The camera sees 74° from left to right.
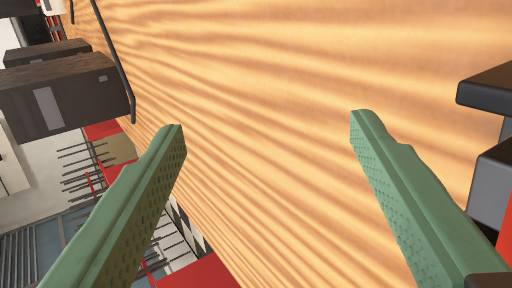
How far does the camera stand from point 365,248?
0.407m

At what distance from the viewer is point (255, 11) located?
44.4 cm

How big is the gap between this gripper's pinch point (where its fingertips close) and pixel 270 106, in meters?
0.324

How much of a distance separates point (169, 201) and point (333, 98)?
5.746 metres

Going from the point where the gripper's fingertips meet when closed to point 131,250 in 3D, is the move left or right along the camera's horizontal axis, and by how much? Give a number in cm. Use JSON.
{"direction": "left", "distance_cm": 4.2}

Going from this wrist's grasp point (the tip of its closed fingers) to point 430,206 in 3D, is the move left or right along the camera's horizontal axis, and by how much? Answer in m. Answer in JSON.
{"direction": "right", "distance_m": 0.043}

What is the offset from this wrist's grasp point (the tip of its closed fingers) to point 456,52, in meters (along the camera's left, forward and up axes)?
(-0.138, 0.076, 0.060)

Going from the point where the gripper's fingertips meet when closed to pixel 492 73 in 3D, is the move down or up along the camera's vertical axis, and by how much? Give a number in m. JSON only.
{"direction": "up", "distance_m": 0.021}

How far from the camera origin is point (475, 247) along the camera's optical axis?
0.262 ft

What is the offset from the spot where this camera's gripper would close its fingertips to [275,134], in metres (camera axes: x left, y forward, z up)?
(-0.024, 0.334, 0.008)

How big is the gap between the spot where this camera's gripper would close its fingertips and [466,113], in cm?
17.3

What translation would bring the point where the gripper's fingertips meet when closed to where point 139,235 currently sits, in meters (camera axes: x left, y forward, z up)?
(0.042, -0.058, -0.035)

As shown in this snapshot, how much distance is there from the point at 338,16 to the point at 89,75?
1316mm

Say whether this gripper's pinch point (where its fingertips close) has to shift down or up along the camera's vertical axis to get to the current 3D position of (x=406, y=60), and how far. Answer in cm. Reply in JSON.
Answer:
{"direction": "up", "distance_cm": 6.3}

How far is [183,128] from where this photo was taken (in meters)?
0.909

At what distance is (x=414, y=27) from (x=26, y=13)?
10.586ft

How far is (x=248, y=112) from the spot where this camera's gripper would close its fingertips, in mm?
389

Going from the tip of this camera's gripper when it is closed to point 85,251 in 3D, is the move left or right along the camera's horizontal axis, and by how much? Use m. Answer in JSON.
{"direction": "left", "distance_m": 0.050}

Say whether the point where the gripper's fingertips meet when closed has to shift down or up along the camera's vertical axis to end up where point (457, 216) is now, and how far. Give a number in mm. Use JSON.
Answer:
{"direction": "down", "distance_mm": 25}

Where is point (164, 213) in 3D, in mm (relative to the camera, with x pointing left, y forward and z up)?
(1608, 6018, -1221)
